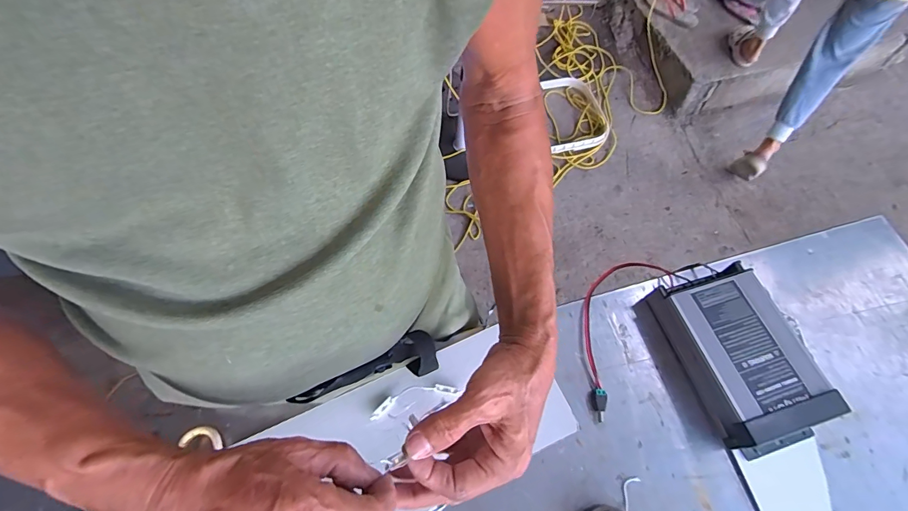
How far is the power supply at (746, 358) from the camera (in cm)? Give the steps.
Endpoints: (700, 277), (789, 436)
True size ≈ 19.9 cm
Size in the image = √((789 − 700)² + (436 − 277)²) = 182 px
Focal length ≈ 410 px
Distance from the camera = focal length × true size ÷ size in the image = 410 × 19.9 ÷ 182 = 44.8 cm
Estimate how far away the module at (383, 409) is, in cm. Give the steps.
Endpoints: (372, 412), (401, 412)
True size ≈ 3.1 cm
Size in the image = 401 − 372 = 29 px
Distance from the camera = focal length × true size ÷ size in the image = 410 × 3.1 ÷ 29 = 43.8 cm
